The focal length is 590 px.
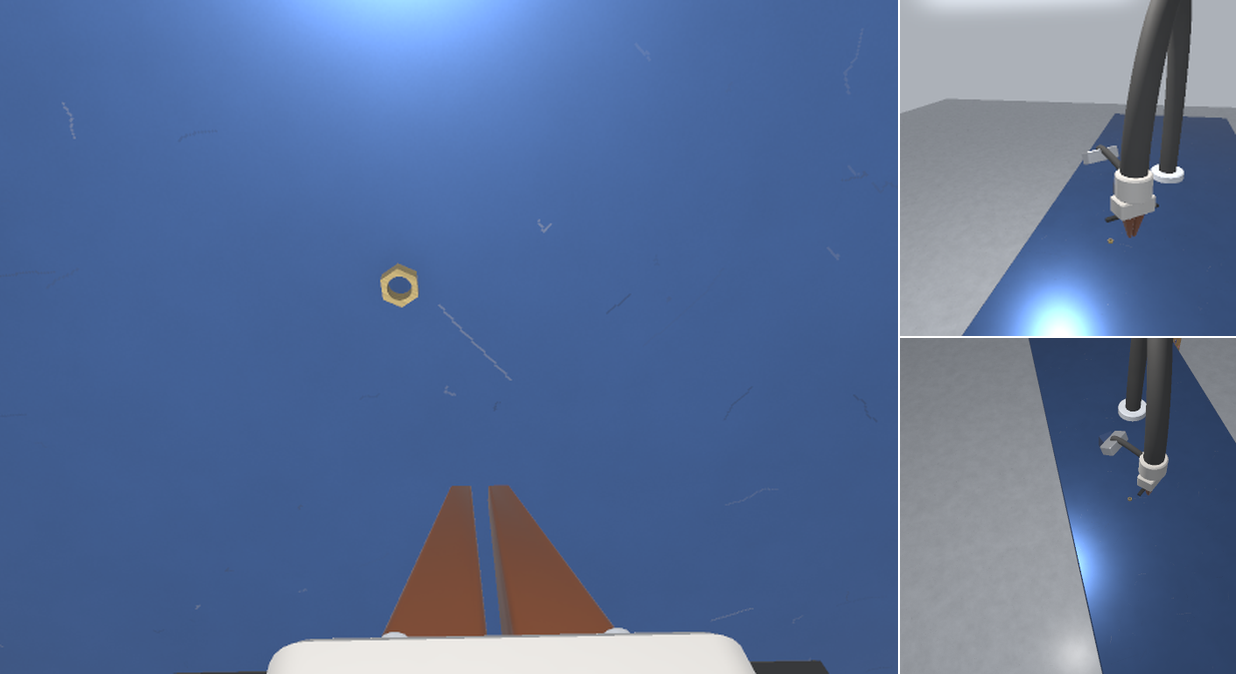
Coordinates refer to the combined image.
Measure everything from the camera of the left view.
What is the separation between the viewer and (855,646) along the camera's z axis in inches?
9.16

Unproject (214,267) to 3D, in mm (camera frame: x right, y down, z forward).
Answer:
(-64, -19, 159)

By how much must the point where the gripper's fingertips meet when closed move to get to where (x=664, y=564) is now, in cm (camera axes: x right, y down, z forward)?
(7.0, 4.3, 6.5)

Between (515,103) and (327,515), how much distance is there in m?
0.14

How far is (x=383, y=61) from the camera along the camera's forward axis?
0.14 metres

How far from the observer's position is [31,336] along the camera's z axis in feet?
0.55

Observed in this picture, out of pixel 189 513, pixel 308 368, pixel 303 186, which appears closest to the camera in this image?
pixel 303 186

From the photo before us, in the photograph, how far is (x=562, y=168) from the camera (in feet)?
0.49

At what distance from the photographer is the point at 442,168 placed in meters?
0.15

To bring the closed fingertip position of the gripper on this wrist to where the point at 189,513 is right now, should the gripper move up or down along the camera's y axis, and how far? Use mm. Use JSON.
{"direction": "down", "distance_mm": 20}

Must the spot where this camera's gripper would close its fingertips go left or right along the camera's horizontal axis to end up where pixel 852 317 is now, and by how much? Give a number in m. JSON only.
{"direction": "right", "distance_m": 0.110}

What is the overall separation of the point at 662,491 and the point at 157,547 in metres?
0.17

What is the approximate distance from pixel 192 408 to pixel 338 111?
0.324ft

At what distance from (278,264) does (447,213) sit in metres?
0.05

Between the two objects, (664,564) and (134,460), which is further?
(664,564)

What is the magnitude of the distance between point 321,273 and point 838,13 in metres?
0.14

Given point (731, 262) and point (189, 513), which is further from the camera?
point (189, 513)

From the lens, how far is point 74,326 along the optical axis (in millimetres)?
166

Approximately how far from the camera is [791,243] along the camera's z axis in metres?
0.16

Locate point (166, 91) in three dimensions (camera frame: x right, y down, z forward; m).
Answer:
(-0.068, -0.059, 0.141)

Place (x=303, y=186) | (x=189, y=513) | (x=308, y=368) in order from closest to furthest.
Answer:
(x=303, y=186)
(x=308, y=368)
(x=189, y=513)

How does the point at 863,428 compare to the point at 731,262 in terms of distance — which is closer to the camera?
the point at 731,262

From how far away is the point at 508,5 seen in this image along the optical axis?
0.14 m

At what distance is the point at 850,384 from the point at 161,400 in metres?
0.21

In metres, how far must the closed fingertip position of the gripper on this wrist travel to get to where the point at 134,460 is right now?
0.11

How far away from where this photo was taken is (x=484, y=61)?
0.457 feet

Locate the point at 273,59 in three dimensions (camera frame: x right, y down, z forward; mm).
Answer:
(-41, -65, 138)
